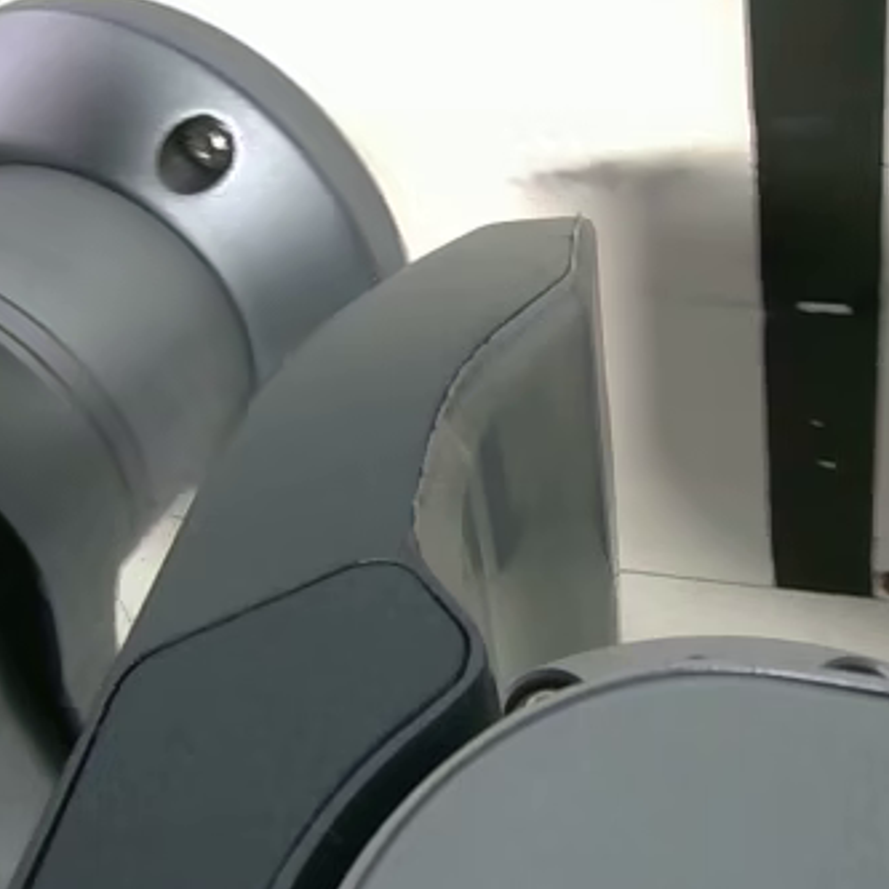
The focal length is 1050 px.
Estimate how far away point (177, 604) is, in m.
0.074
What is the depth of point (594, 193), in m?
0.174
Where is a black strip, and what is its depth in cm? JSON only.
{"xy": [818, 164], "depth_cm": 16.1}
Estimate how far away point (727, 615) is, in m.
0.223
